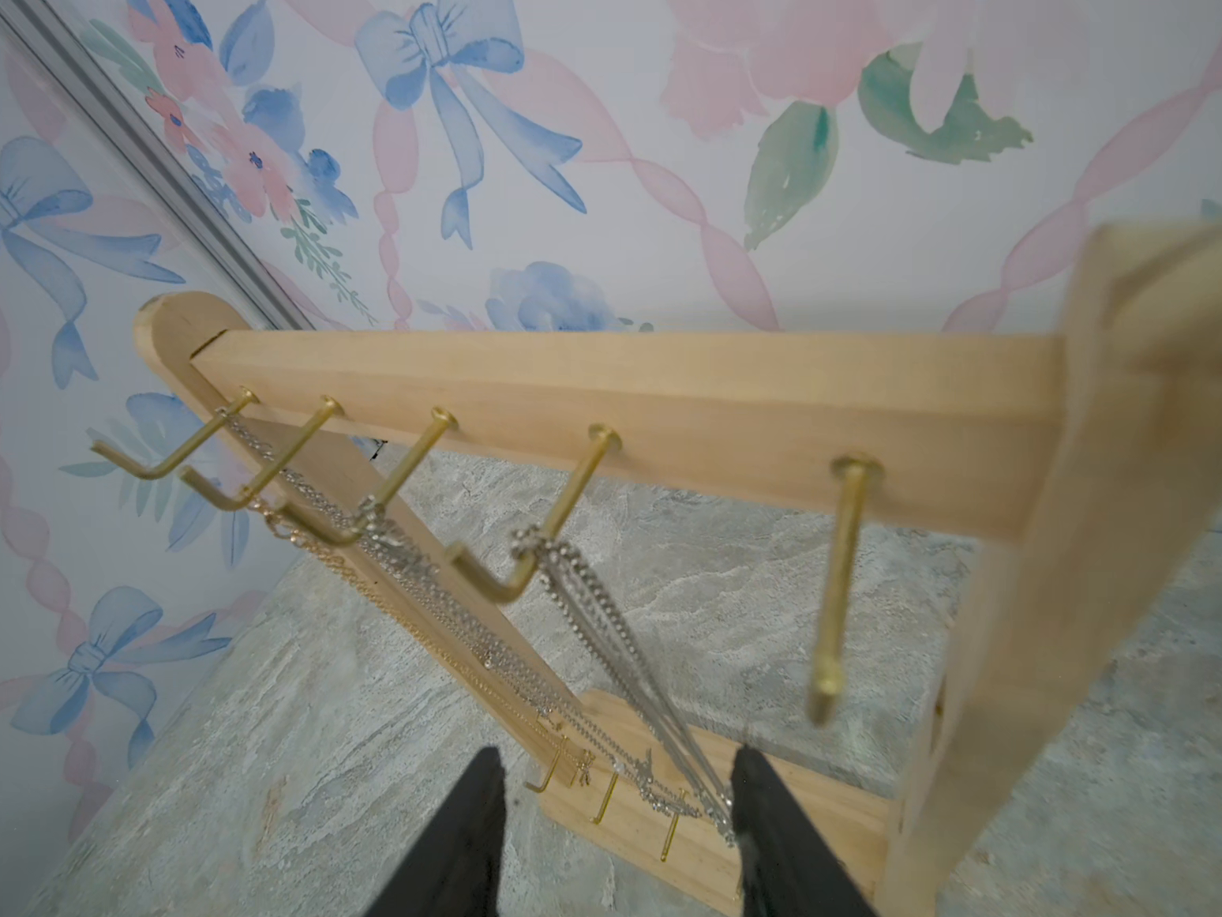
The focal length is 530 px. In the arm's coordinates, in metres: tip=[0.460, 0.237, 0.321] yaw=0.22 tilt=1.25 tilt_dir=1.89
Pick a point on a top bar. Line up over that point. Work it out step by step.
Top bar: pixel (640, 398)
Going straight down, the gripper lands: below the picture
Offset right in the picture ~ 0.018 m
Offset up in the picture ~ 0.033 m
Picture right, in the arm's axes = (cos(yaw), sin(yaw)) = (cos(0.22), sin(0.22)) = (0.976, 0.218)
Picture up, in the arm's axes = (-sin(yaw), cos(yaw)) = (-0.218, 0.976)
Move = offset right * picture right + offset up * picture up = 0.018 * (0.976, 0.218) + 0.033 * (-0.218, 0.976) = (0.010, 0.036) m
Target = tip + move = (0.460, 0.237) + (0.010, 0.036) = (0.470, 0.273) m
Length of the move = sqrt(0.010**2 + 0.036**2) = 0.037 m
Lined up already (within 0.02 m)? 0.037 >= 0.02, so no
